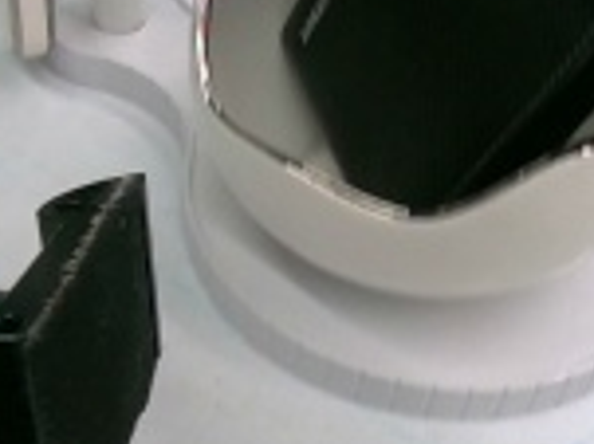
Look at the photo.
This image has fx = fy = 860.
Could you estimate how far the spot at (x=281, y=414) is from the camera? -> About 23.6 cm
Which one's nearer, the spot at (x=352, y=1) or the spot at (x=485, y=104)? -> The spot at (x=485, y=104)
In this picture, how far from the camera is the spot at (x=13, y=245)? -> About 26.9 cm
From this vantage point, how far off is the spot at (x=241, y=241)? -> About 26.1 cm
Work out how far the spot at (x=241, y=241) is from the spot at (x=281, y=414). -> About 5.5 cm
Depth to the spot at (x=367, y=277), please. -> About 21.9 cm
How far is the spot at (x=352, y=1) from the spot at (x=367, y=277)? -> About 8.3 cm
I want to know how far the spot at (x=167, y=214) is from the camera. -> About 28.4 cm
